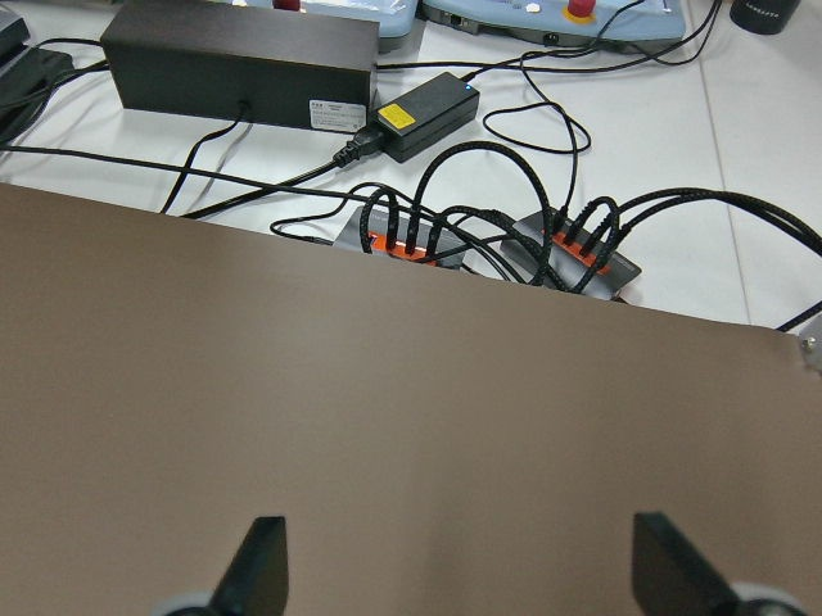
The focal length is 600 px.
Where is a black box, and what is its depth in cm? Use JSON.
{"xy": [184, 57], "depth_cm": 48.1}
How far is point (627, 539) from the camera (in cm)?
28.4
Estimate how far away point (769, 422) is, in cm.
33.2
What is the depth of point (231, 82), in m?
0.499
